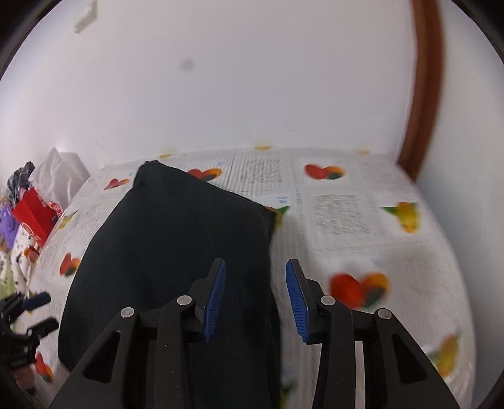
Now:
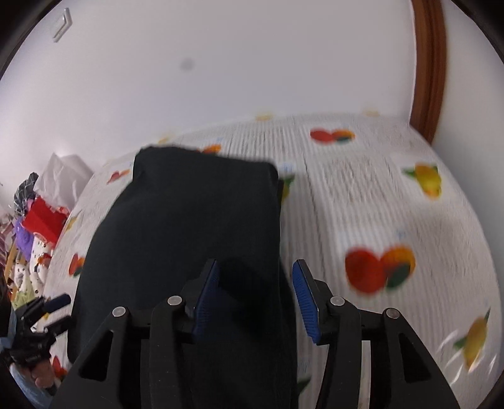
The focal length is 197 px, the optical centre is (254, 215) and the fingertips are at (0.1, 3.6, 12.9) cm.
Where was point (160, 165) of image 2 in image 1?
[162, 180]
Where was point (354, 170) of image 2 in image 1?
[342, 204]
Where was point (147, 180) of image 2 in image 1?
[148, 193]
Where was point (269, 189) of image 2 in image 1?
[264, 214]
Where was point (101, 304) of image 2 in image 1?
[96, 307]
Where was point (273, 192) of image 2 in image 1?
[267, 217]
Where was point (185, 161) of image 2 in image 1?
[186, 179]
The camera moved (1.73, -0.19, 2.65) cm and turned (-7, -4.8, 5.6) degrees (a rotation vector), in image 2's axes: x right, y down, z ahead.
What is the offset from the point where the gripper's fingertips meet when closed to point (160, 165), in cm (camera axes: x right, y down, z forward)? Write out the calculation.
Match in image 1: (162, 180)
Lens distortion: too large to triangulate
Depth by eye ≈ 27.2 cm
Right of the camera ≈ -14.4 cm
Down from the camera ≈ -7.8 cm
Offset = (right, down, depth) - fingertips = (-14.4, -7.8, 27.2) - (0.1, 3.6, 12.9) = (-14.5, -11.4, 14.3) cm
Is that point where the fingertips would close? no
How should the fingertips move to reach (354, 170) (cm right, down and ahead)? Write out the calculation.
Match in image 1: (342, 204)
Lens distortion: too large to triangulate
Depth by eye ≈ 25.2 cm
Right of the camera ≈ 14.4 cm
Down from the camera ≈ -6.5 cm
Offset = (right, down, depth) - fingertips = (14.4, -6.5, 25.2) - (0.1, 3.6, 12.9) = (14.3, -10.1, 12.3) cm
Is that point where the fingertips would close? no
